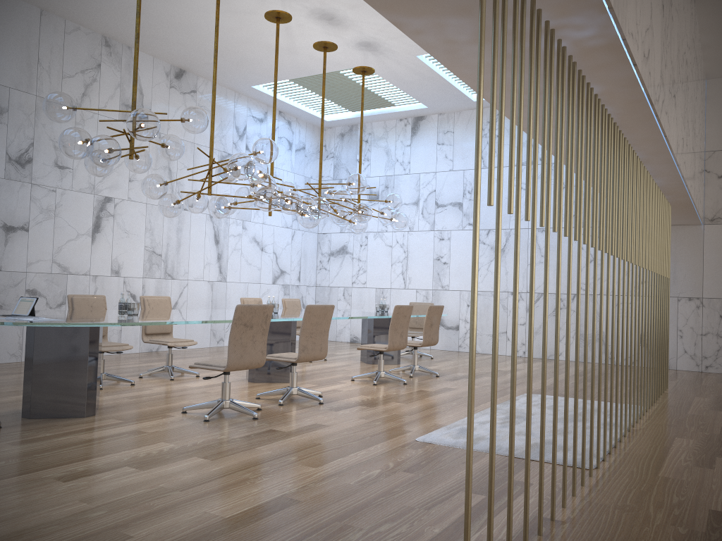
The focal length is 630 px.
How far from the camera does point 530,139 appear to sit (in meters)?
2.75

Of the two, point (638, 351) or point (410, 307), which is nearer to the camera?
point (638, 351)

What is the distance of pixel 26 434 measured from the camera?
15.1 ft

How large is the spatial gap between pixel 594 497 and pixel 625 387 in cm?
191

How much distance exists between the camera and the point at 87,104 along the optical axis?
31.2 ft

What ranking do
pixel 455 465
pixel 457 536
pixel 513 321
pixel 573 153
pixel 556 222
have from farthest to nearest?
pixel 455 465 > pixel 573 153 > pixel 556 222 > pixel 457 536 > pixel 513 321

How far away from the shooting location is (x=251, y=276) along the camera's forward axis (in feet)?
41.9

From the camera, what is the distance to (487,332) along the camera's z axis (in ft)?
41.0

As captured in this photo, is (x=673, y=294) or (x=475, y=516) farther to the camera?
(x=673, y=294)

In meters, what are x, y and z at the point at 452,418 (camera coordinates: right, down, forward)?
(0.84, 1.36, 5.75)

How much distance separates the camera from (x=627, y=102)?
4.30 meters

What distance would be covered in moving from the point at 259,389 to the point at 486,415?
8.57ft

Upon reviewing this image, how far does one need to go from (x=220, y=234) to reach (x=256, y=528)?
9.51 metres

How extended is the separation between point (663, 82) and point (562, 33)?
213cm

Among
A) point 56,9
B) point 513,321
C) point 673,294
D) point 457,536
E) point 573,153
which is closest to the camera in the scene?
point 513,321

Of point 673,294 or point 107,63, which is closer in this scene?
point 107,63

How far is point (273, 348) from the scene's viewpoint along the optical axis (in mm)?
7583

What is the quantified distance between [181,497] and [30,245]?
22.2 ft

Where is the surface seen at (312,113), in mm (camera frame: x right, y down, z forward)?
(-1057, -3448, 13681)

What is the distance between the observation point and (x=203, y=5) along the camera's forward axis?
858cm

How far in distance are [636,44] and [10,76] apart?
8.15m

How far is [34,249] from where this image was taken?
884 cm

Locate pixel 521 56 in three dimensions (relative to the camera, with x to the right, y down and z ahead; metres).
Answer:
(0.68, -0.90, 2.64)
